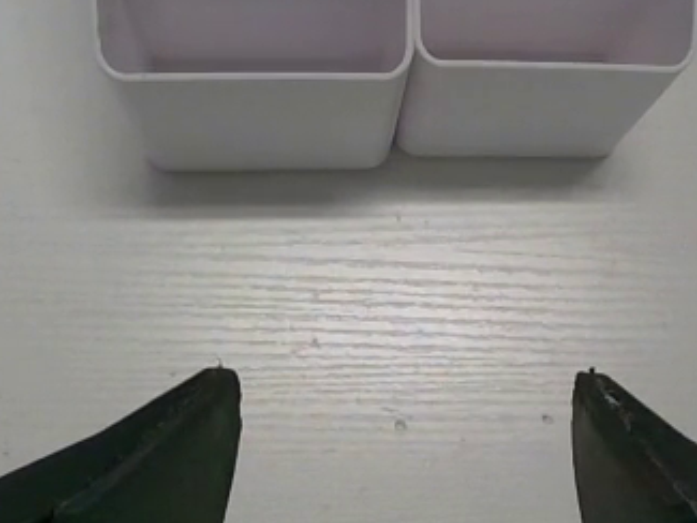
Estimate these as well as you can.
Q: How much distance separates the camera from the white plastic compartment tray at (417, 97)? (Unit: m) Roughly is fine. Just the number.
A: 0.28
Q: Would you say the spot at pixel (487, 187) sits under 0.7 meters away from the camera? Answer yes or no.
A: yes
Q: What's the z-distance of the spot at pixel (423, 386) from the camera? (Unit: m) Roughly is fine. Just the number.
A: 0.30
